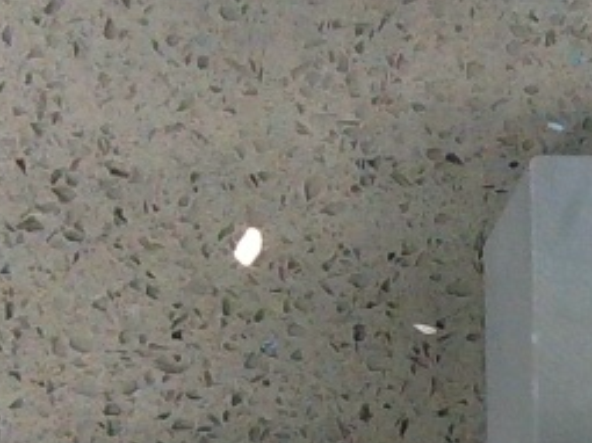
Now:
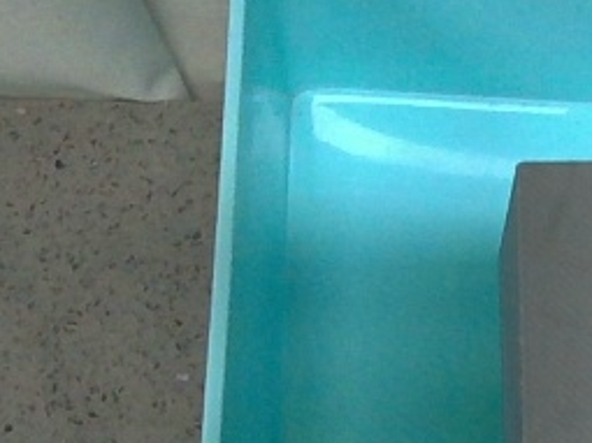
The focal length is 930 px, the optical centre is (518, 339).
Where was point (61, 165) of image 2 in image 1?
out of view
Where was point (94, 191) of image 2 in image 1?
out of view
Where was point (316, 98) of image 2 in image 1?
out of view
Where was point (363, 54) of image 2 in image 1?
out of view
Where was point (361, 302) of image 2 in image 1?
out of view
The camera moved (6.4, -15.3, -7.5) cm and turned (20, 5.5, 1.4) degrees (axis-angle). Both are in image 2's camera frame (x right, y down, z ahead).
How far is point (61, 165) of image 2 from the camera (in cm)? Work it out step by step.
Match in image 1: out of view, so can't triangulate
Depth by eye ≈ 32.2 cm
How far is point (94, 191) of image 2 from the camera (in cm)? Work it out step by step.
Match in image 1: out of view, so can't triangulate
Depth by eye ≈ 32.1 cm
